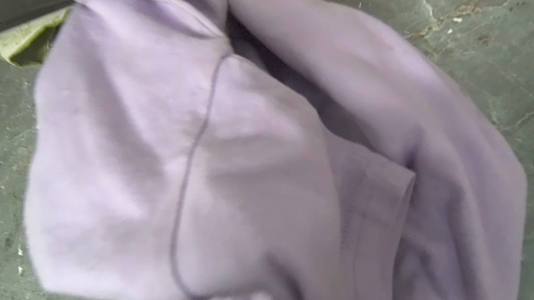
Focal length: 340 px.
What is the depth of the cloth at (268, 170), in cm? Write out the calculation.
True span ≈ 19.5 cm
Edges: (35, 150), (525, 193)
Span in pixels = √((525 − 35)² + (193 − 150)²) = 492 px
Distance = focal length × true span / span in pixels = 340 × 19.5 / 492 = 13.5 cm
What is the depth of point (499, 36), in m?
0.174
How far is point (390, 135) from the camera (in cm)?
14.9
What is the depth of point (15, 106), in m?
0.291
